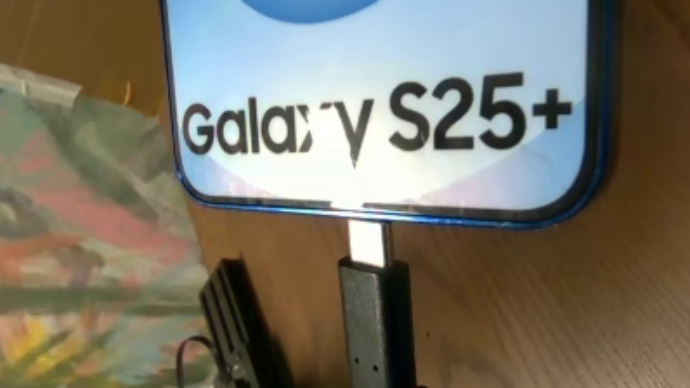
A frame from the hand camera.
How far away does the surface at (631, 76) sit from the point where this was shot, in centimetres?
The z-distance from the camera to the surface at (631, 76) is 30.9 centimetres.
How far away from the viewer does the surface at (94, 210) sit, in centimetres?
The distance from the camera to the surface at (94, 210) is 96.6 centimetres.
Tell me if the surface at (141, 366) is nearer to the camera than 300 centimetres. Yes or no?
Yes.
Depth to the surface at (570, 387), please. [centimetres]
The depth of the surface at (570, 387) is 30.1 centimetres.
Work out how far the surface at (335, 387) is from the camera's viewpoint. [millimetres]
The surface at (335, 387) lies at roughly 448 millimetres from the camera.
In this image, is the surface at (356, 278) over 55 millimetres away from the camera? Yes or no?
Yes.
